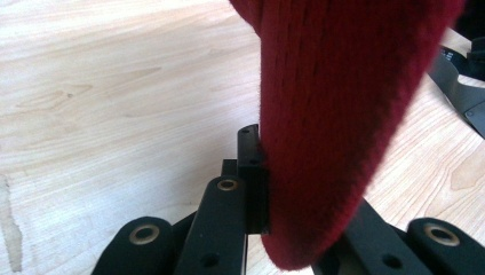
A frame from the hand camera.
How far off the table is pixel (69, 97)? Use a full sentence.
Measured up from the table, pixel (69, 97) is at 0.0 centimeters.
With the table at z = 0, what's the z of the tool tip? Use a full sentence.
The tool tip's height over the table is 10.1 centimeters.
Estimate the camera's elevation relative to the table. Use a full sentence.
The camera is 19.3 centimeters above the table.
